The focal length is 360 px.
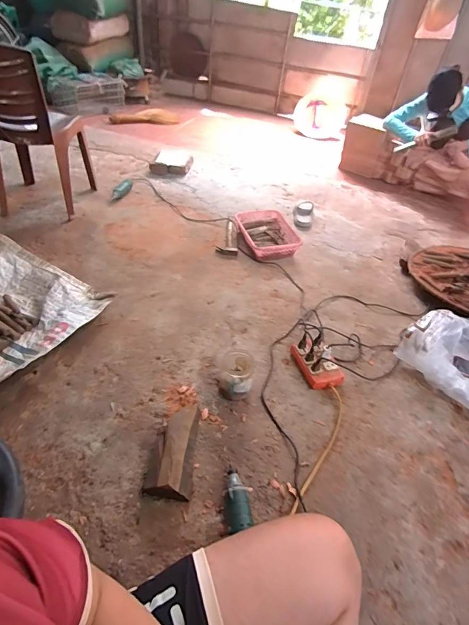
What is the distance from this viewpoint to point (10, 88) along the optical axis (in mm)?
1262

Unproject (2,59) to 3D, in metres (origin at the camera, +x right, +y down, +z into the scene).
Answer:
(-0.766, -0.836, 1.187)

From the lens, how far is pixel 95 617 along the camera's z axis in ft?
1.224

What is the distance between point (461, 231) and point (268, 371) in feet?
4.945

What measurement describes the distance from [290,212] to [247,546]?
5.158 feet

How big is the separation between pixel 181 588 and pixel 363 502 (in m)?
0.498

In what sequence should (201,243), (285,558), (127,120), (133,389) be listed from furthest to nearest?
(127,120) → (201,243) → (133,389) → (285,558)

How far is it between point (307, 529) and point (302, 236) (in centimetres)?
131.5

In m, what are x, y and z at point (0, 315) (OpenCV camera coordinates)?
(-0.688, 0.010, 1.059)

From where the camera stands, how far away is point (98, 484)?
798 millimetres

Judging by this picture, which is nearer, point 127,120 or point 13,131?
point 13,131

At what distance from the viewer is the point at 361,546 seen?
0.752m

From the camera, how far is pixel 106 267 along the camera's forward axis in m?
1.400

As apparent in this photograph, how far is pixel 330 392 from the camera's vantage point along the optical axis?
1043mm

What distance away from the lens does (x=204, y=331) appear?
47.05 inches

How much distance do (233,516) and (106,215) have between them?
1.423 meters

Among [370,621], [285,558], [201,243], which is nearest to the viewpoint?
[285,558]

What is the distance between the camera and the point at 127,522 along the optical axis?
74.9cm

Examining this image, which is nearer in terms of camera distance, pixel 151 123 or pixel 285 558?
pixel 285 558

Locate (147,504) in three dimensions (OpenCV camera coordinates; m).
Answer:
(-0.189, 0.419, 0.784)

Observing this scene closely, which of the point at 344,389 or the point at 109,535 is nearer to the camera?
the point at 109,535

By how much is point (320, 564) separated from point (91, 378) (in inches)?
28.99

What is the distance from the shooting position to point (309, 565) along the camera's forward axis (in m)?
0.500
